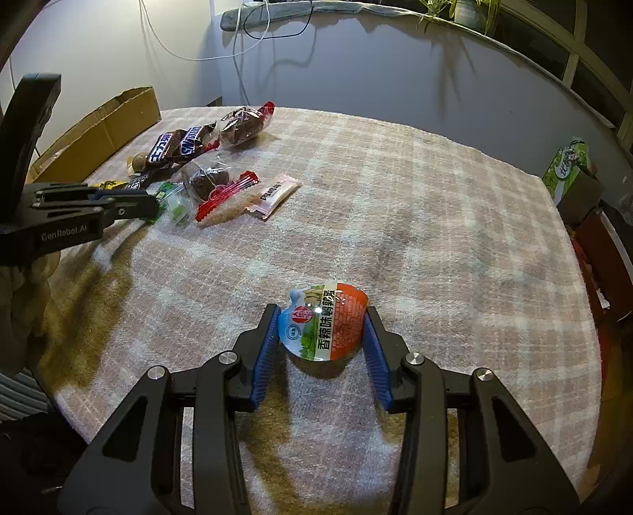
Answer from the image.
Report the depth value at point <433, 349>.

11.3 centimetres.

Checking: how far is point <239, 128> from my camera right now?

20.9 centimetres.

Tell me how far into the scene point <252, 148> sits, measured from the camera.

22.8 centimetres.

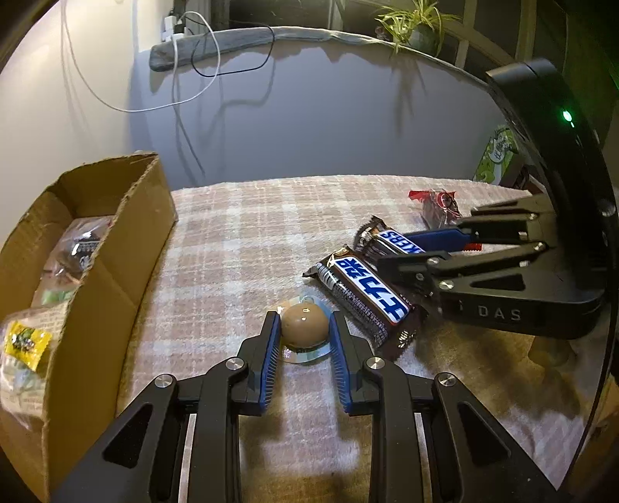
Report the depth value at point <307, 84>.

47.4 centimetres.

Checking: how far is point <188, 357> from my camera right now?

11.7 centimetres.

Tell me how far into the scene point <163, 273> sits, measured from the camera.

15.2 centimetres.

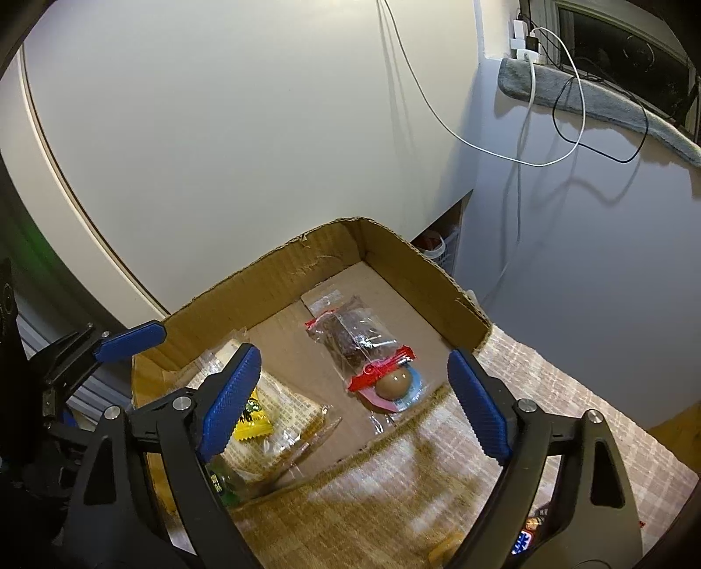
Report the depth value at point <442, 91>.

33.4 centimetres.

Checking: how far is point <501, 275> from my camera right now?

66.0 centimetres.

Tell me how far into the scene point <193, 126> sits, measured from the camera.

16.5 centimetres.

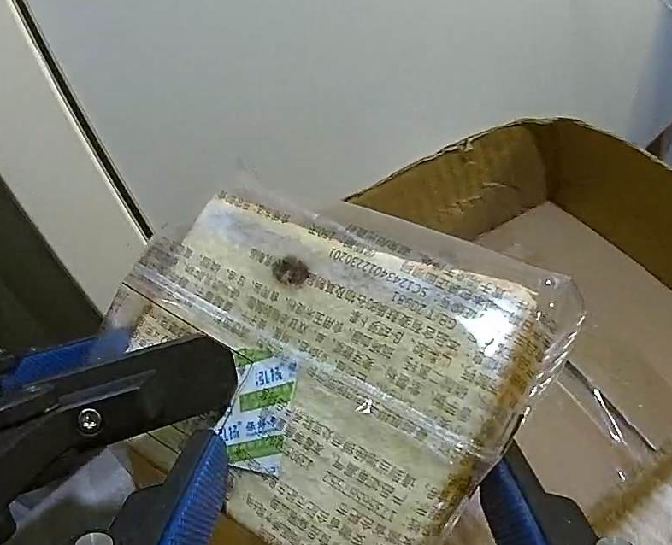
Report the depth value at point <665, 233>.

22.3 centimetres.

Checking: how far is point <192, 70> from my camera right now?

21.6 centimetres.

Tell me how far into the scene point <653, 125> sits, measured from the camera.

51.2 centimetres.

